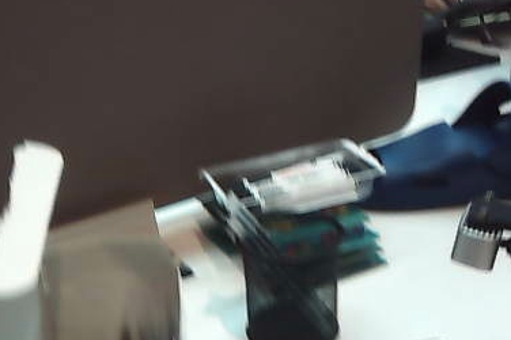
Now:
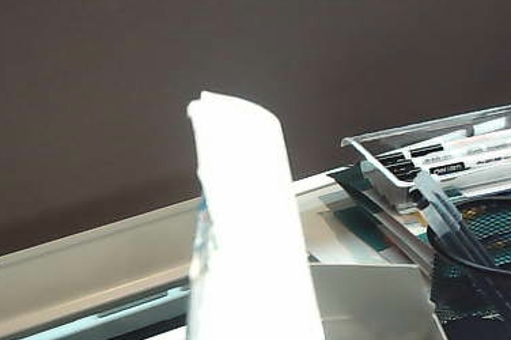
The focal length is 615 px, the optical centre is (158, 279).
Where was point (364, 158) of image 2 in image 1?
[211, 184]
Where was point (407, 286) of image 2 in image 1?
[163, 254]
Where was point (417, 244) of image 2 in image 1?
hidden
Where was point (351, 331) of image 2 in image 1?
[136, 284]
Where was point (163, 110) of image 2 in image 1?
[61, 150]
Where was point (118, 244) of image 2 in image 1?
hidden
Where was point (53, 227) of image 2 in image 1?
out of view
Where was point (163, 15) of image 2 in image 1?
[56, 79]
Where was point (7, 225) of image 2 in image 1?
out of view
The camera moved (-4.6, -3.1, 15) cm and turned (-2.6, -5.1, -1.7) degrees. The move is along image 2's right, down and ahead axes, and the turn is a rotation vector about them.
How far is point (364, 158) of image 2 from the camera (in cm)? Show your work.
Same point in image 1: (211, 184)
Lens distortion: small
Without the rotation = (211, 184) rotated by (2.6, 5.1, 1.7) degrees = (271, 156)
Parallax in x = 271 - 364 = -93 px
Pixels from centre = 271 - 158 = 113 px
Depth = (focal length × move right - pixels from centre × move ahead) / parallax = (615 × (-4.6) - 113 × 15) / (-93) = (-2829 - 1695) / (-93) = -4524 / (-93) = 48.6 cm
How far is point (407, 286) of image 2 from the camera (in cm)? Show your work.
Same point in image 1: (163, 254)
Lens distortion: small
Without the rotation = (163, 254) rotated by (2.6, 5.1, 1.7) degrees = (219, 227)
Parallax in x = 219 - 407 = -188 px
Pixels from centre = 219 - 158 = 61 px
Depth = (focal length × move right - pixels from centre × move ahead) / parallax = (615 × (-4.6) - 61 × 15) / (-188) = (-2829 - 915) / (-188) = -3744 / (-188) = 19.9 cm
